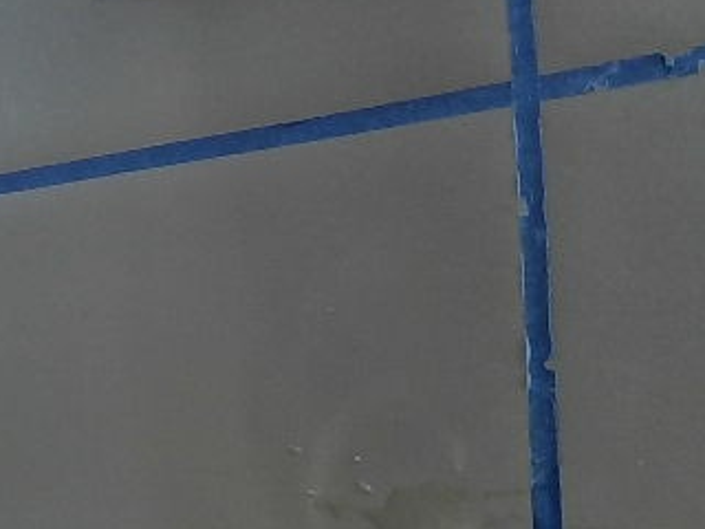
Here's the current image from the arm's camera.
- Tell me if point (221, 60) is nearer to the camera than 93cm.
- yes
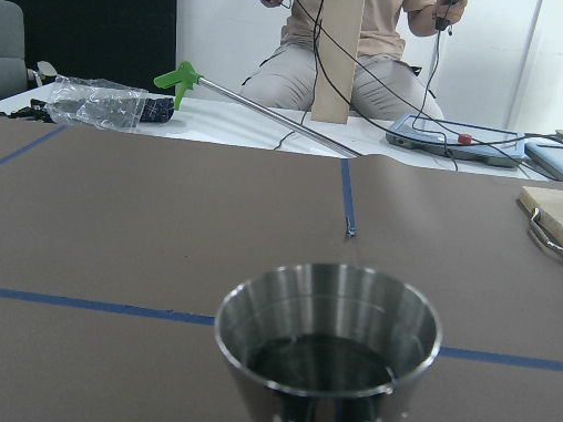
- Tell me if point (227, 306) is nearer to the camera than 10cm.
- no
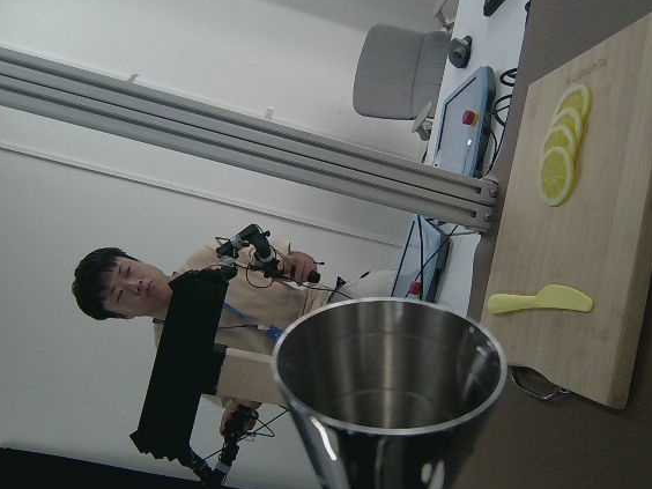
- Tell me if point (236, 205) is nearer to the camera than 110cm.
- no
